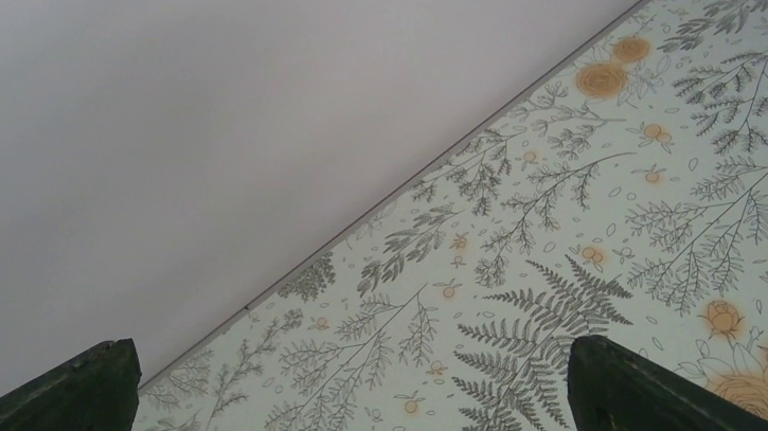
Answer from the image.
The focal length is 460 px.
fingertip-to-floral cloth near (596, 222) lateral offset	right 0.187 m
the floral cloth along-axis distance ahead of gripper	0.233 m
